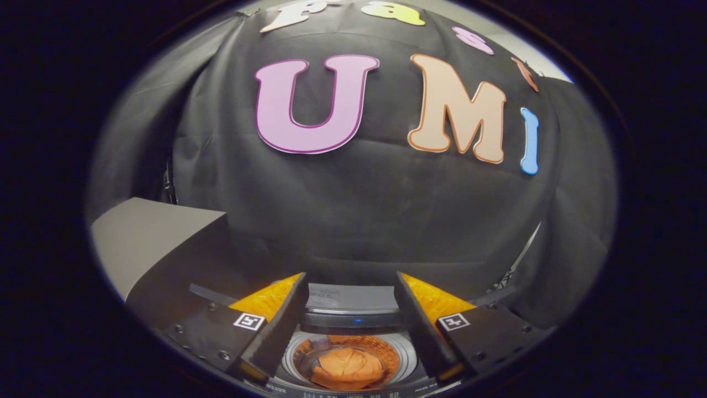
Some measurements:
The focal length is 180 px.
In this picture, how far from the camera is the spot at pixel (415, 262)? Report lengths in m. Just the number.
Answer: 0.503
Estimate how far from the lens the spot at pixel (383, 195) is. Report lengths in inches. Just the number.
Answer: 16.7
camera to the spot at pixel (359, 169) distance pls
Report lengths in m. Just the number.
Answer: 0.398
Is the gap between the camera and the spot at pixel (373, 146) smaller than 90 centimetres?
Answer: Yep.
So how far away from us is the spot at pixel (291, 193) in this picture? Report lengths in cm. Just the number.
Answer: 43.6
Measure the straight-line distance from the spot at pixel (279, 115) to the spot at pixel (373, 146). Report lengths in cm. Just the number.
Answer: 23.8
